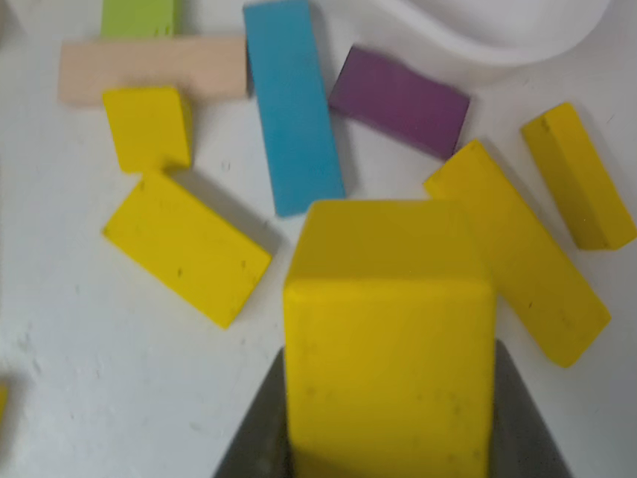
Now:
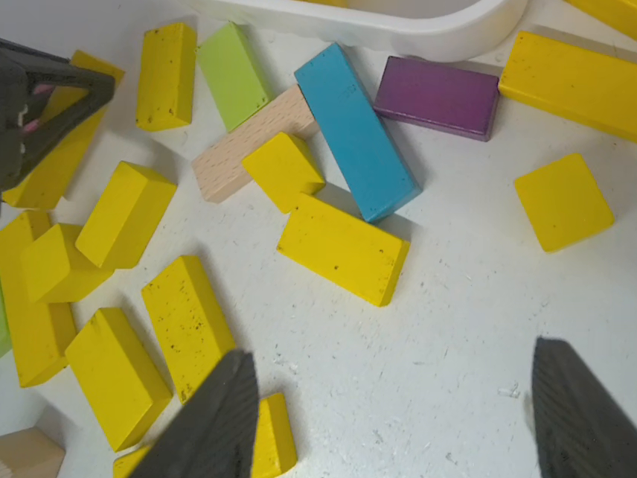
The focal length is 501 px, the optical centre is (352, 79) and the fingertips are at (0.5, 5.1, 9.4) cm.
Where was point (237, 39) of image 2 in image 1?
out of view
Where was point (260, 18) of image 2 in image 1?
out of view
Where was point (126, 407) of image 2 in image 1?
out of view
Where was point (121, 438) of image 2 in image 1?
out of view
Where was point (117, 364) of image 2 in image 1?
out of view
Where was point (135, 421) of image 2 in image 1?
out of view
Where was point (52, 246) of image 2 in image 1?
out of view
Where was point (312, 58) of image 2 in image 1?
[271, 1]
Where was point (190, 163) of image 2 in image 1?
[30, 39]
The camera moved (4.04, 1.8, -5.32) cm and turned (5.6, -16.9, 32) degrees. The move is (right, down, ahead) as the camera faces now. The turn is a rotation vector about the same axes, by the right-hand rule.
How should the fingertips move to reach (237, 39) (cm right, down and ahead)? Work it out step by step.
Match in image 1: out of view, so can't triangulate
Depth ≈ 30.1 cm
Right of the camera ≈ -7.0 cm
Down from the camera ≈ -2.2 cm
From the fingertips = (right, down, depth) - fingertips = (-7.0, -2.2, 30.1) - (0.5, 5.1, 9.4) = (-7.5, -7.3, 20.7) cm
Would closing now pinch that exact spot? no
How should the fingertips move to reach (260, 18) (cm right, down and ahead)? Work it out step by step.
Match in image 1: out of view, so can't triangulate
Depth ≈ 27.4 cm
Right of the camera ≈ -5.1 cm
Down from the camera ≈ -3.1 cm
From the fingertips = (right, down, depth) - fingertips = (-5.1, -3.1, 27.4) - (0.5, 5.1, 9.4) = (-5.6, -8.2, 18.0) cm
Would closing now pinch that exact spot? no
